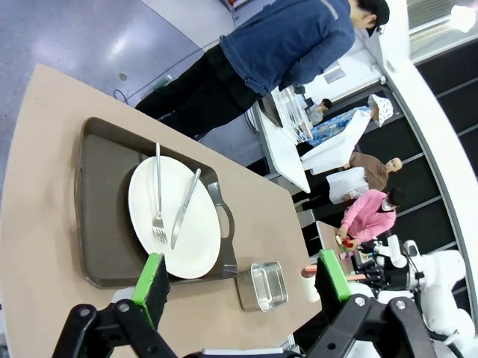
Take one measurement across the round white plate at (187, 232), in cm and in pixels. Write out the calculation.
Actual size ≈ 25.1 cm
Opposite edges: (145, 160), (203, 275)
Size in pixels = sqrt((203 - 145)^2 + (275 - 160)^2) = 129 px
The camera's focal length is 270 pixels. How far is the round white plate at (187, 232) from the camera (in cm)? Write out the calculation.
Depth = focal length * actual size / size in pixels = 270 * 25.1 / 129 = 52.5 cm
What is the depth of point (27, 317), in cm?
22.7
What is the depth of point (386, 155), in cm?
397.4
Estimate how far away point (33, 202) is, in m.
0.298
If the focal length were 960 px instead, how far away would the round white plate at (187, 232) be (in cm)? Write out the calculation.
Depth = focal length * actual size / size in pixels = 960 * 25.1 / 129 = 186.8 cm
